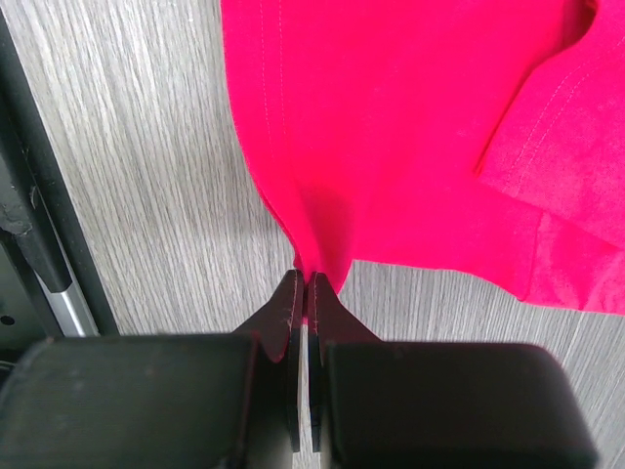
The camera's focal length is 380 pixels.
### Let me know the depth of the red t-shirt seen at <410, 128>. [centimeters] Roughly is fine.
17

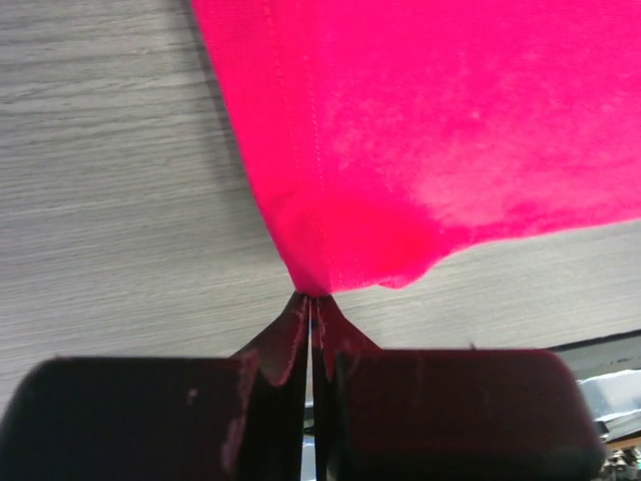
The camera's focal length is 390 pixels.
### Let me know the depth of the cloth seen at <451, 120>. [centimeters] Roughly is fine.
11

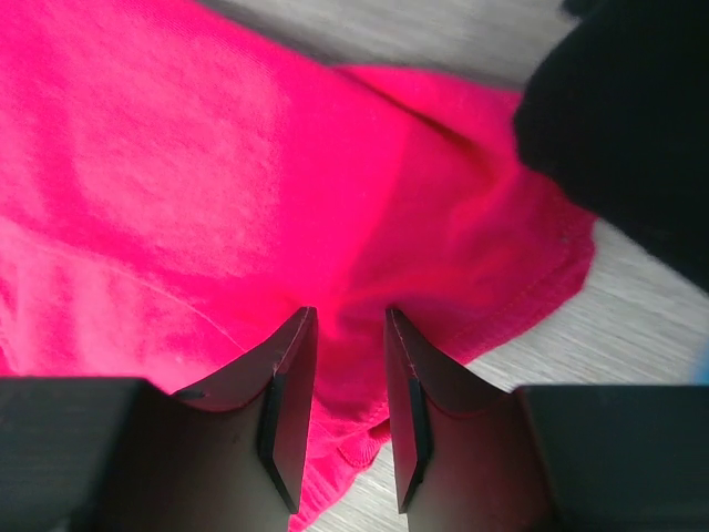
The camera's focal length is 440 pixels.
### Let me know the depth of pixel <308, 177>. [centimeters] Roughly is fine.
14

